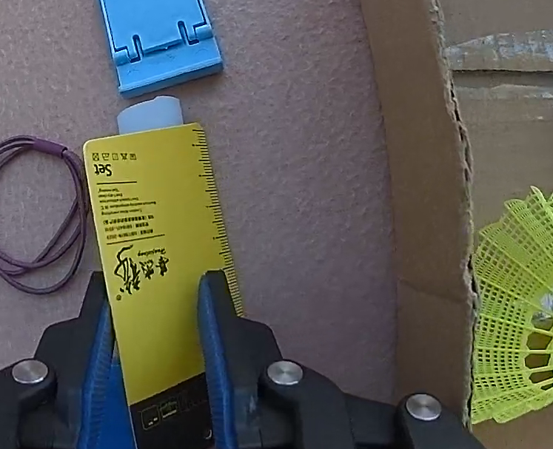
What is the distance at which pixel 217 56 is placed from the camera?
0.144 m

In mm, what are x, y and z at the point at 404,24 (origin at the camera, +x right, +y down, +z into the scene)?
(33, -46, 101)

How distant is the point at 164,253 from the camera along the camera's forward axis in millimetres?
116

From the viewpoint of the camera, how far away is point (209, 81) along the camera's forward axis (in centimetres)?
14.7

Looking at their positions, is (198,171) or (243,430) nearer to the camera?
(243,430)

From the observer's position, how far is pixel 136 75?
0.471 ft

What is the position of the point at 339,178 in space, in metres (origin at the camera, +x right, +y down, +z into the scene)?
(0.021, -0.014, 0.147)

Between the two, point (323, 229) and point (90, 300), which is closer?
point (90, 300)

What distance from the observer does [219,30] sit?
0.148m

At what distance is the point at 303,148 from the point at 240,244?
0.037 metres

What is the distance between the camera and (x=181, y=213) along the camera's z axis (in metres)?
0.122

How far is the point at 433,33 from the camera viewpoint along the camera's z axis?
0.084 metres

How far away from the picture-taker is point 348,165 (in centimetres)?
14.7

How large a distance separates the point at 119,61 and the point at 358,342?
124 mm

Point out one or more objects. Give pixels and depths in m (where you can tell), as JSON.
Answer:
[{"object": "cardboard box", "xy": [399, 25], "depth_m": 0.106}, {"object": "shuttlecock", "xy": [547, 314]}, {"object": "yellow card pack", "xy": [162, 247], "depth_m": 0.116}, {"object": "small white bottle", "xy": [151, 115], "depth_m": 0.135}]

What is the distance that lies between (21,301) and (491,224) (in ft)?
0.524

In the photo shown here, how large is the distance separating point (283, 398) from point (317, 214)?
0.076 m
